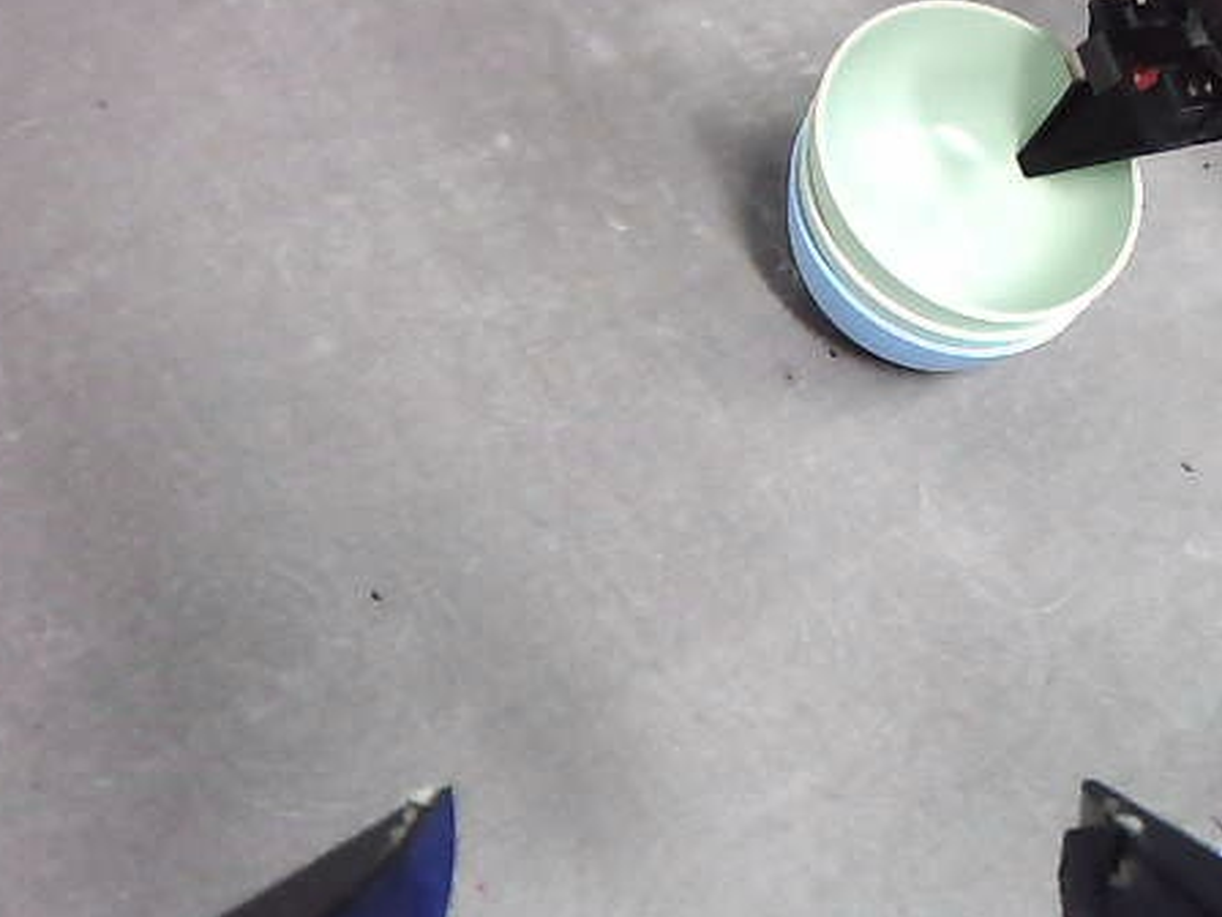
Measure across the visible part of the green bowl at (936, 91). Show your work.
Real size ≈ 13.7 cm
Edges: (876, 20), (1049, 314)
Size in pixels = √((1049 − 876)² + (314 − 20)²) = 341 px
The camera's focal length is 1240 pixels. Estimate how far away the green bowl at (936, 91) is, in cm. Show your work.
Distance = focal length × real size / size in pixels = 1240 × 13.7 / 341 = 49.8 cm
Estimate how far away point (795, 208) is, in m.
0.508
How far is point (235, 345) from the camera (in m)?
0.473
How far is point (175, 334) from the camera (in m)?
0.469
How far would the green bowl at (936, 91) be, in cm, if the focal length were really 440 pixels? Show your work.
Distance = focal length × real size / size in pixels = 440 × 13.7 / 341 = 17.7 cm
